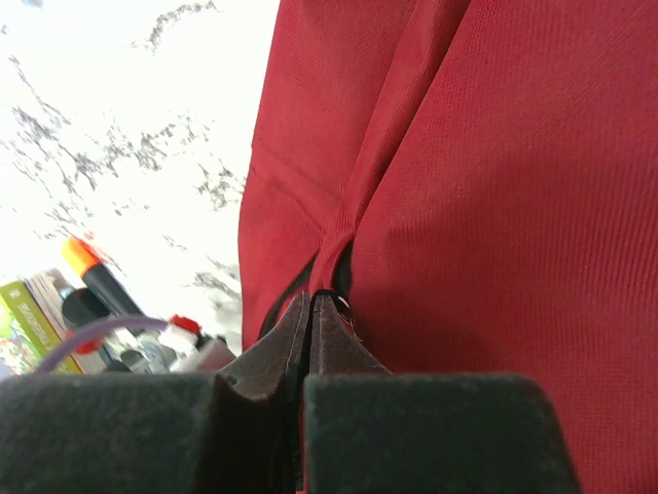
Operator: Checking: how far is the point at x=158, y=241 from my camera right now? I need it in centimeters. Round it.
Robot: 30 centimeters, roughly.
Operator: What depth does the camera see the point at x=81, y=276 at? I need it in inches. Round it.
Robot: 14 inches from the camera.
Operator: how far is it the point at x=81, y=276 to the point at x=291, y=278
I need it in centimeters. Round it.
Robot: About 26 centimeters apart.
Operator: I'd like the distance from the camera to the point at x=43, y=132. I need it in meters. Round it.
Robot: Maybe 0.33 meters.
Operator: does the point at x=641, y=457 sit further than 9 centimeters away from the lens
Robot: Yes.
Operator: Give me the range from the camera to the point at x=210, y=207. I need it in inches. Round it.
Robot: I'd estimate 10 inches.
